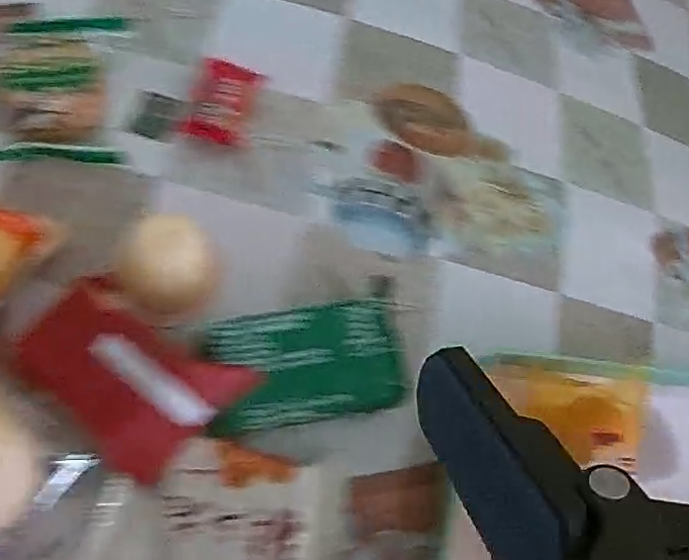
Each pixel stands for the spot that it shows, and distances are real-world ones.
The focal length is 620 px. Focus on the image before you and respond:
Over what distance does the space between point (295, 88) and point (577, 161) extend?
6.40 inches

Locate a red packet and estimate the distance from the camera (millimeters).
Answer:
(131, 385), 195 millimeters

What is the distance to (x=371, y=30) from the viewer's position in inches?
12.59

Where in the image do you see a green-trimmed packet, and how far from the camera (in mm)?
(56, 92), 238 mm

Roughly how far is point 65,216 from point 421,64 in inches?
7.89

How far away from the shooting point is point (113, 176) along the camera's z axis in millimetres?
256

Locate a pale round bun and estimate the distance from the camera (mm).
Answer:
(167, 259), 217 mm

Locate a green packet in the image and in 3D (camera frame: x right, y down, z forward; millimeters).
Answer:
(313, 375), at (-10, 35, 228)

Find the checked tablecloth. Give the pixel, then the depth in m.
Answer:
(374,11), 0.325 m

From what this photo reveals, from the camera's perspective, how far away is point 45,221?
222 millimetres

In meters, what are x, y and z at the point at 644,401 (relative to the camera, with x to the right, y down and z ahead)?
(0.128, 0.054, 0.238)

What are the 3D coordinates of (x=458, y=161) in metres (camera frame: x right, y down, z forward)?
(0.058, -0.057, 0.305)

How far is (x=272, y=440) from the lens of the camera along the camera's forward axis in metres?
0.241

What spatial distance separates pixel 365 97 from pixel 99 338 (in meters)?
0.178

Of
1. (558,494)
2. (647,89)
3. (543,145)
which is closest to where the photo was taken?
(558,494)

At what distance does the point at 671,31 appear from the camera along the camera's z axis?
39.2 centimetres

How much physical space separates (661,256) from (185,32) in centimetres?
28.9

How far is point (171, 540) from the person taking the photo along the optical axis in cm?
20.3

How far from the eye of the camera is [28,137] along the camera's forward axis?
236mm

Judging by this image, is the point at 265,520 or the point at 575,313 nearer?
the point at 265,520

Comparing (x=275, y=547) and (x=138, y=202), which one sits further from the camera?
(x=138, y=202)

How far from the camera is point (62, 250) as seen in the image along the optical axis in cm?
24.0

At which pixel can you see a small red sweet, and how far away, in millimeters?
(222, 102), 264 millimeters
